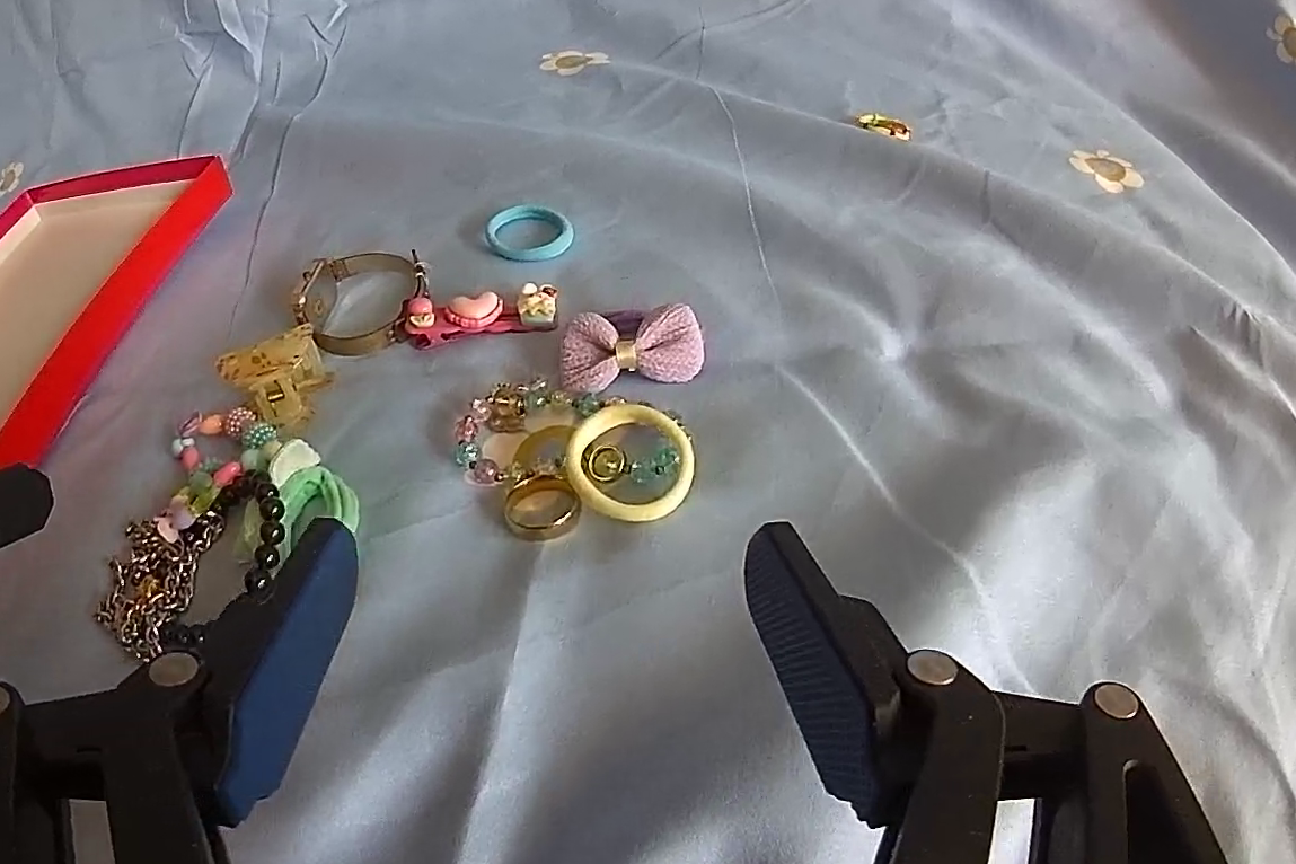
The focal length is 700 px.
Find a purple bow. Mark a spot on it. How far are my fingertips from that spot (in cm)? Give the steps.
Where the fingertips would meet: pixel (553, 539), depth ~ 12.9 cm
Purple bow: pixel (667, 350), depth ~ 22.4 cm
Forward = object depth - fingertip depth = 22.4 - 12.9 = 9.5 cm
Right of the fingertips ~ 3.8 cm
Down from the fingertips ~ -3.6 cm
Distance = sqrt(forward**2 + right**2 + down**2) = sqrt(9.5**2 + 3.8**2 + (-3.6)**2) = 10.8 cm
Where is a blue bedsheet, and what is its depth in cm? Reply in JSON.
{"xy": [1074, 370], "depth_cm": 19.0}
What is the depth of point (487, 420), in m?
0.230
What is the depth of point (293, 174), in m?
0.411
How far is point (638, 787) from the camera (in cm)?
12.5
